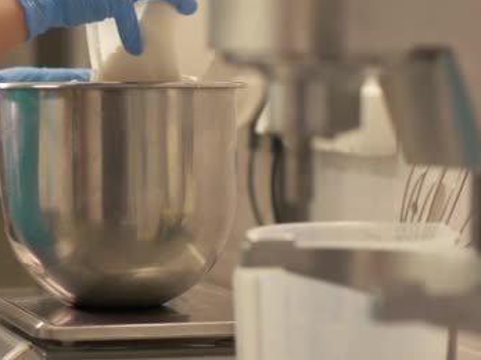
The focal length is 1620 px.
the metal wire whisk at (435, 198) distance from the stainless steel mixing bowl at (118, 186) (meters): 0.29
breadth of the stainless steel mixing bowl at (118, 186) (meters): 0.21
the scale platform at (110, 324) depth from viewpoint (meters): 1.44
